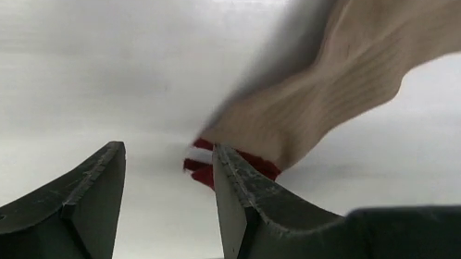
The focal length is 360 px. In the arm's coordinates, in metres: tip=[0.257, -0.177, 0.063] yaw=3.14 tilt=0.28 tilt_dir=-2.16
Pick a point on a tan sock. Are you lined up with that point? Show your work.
Tan sock: at (403, 14)
Where the gripper would land: (154, 80)
Offset right in the picture: about 0.131 m
Offset up in the picture: about 0.028 m
Picture right, in the arm's axes = (cos(yaw), sin(yaw)) = (cos(3.14), sin(3.14)) = (-1.000, 0.002)
Picture up, in the arm's axes = (-sin(yaw), cos(yaw)) = (-0.002, -1.000)
Move = offset right * picture right + offset up * picture up = 0.131 * (-1.000, 0.002) + 0.028 * (-0.002, -1.000) = (-0.131, -0.028) m
New position = tip + move = (0.257, -0.177) + (-0.131, -0.028) = (0.126, -0.205) m
Length of the move = sqrt((-0.131)^2 + (-0.028)^2) = 0.134 m
Lined up (within 0.02 m)? 0.134 >= 0.02, so no
